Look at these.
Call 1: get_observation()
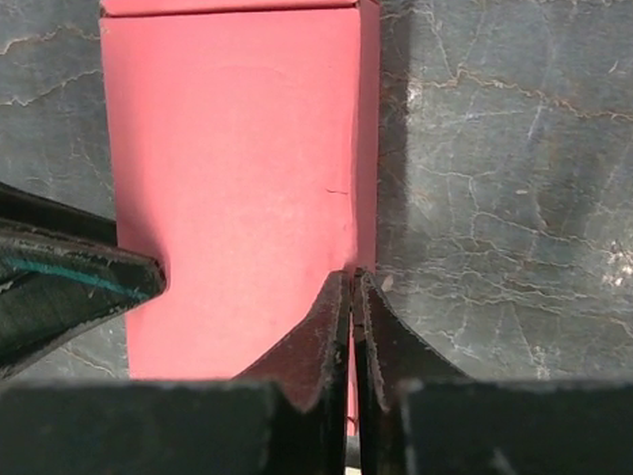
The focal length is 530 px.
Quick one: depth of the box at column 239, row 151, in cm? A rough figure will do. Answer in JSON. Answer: {"estimate_cm": 15}
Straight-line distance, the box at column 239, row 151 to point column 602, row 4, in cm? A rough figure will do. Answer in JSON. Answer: {"estimate_cm": 10}
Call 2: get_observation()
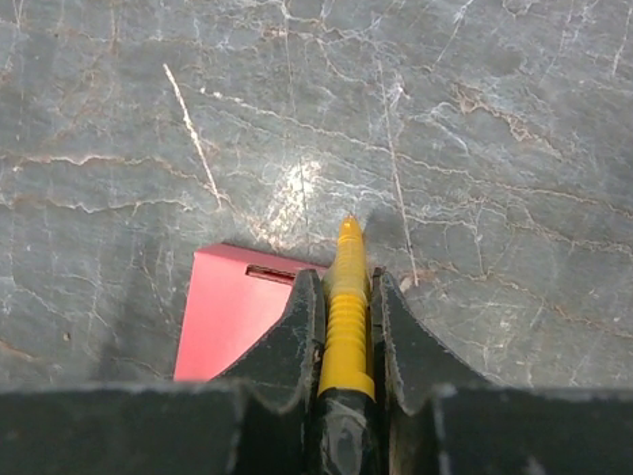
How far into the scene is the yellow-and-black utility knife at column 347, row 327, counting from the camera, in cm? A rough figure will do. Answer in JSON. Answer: {"estimate_cm": 11}
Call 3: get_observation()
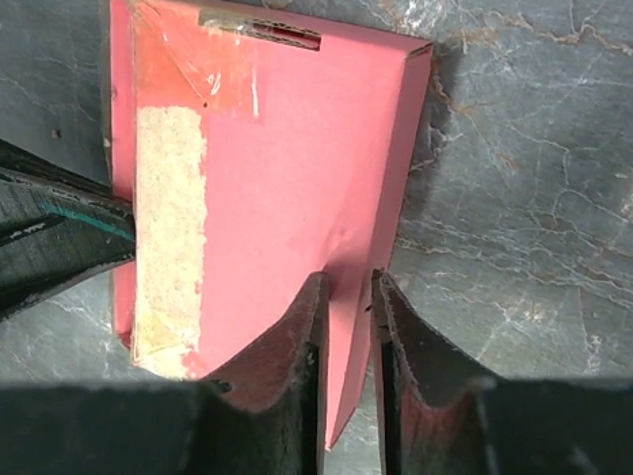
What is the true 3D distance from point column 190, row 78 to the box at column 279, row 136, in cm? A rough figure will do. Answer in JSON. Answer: {"estimate_cm": 3}
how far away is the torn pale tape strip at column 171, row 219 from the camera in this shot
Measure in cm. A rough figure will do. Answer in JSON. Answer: {"estimate_cm": 17}
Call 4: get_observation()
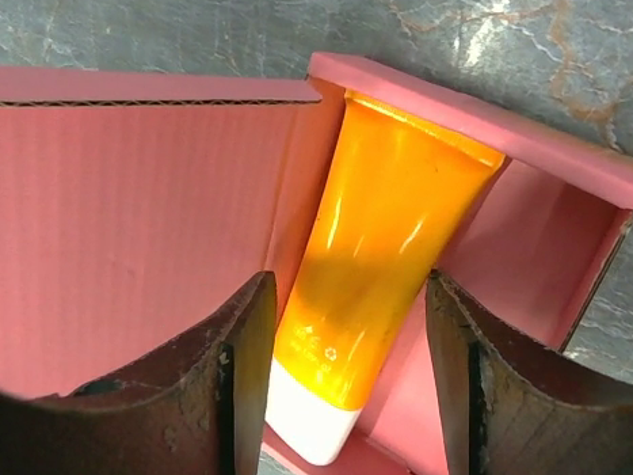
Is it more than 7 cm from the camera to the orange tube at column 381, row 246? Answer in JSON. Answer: {"estimate": true}
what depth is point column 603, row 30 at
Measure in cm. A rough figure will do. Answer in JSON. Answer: {"estimate_cm": 11}
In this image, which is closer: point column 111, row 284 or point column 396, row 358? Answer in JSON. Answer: {"estimate": "point column 111, row 284"}
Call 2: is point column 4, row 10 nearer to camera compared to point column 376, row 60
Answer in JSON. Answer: {"estimate": false}
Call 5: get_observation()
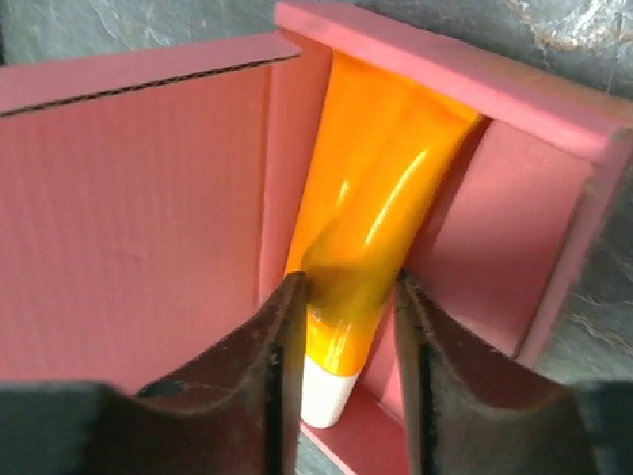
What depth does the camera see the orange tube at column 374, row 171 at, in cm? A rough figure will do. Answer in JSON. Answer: {"estimate_cm": 12}
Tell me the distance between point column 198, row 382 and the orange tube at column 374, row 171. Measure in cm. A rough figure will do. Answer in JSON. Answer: {"estimate_cm": 6}
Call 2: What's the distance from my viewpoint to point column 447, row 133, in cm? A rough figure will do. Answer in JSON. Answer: {"estimate_cm": 21}
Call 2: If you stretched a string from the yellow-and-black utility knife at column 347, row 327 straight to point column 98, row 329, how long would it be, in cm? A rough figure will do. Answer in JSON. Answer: {"estimate_cm": 18}
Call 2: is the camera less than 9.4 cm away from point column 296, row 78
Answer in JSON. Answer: {"estimate": false}
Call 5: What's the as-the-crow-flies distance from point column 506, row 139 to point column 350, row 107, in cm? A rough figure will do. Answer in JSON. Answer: {"estimate_cm": 4}
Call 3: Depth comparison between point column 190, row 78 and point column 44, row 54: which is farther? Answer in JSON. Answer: {"estimate": "point column 44, row 54"}
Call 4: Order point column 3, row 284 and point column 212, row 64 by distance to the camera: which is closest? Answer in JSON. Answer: {"estimate": "point column 3, row 284"}
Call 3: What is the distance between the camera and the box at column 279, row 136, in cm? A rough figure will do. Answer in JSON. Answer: {"estimate_cm": 14}
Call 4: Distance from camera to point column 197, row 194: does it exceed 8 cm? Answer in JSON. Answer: {"estimate": true}
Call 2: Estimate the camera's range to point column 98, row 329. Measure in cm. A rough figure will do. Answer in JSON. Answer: {"estimate_cm": 25}
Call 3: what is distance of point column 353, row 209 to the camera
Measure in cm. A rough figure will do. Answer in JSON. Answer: {"estimate_cm": 14}
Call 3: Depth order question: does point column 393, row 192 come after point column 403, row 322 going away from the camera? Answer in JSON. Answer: {"estimate": true}
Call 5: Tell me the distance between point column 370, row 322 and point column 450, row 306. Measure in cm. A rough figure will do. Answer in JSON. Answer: {"estimate_cm": 2}
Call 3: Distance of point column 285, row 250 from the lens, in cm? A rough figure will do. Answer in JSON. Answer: {"estimate_cm": 15}
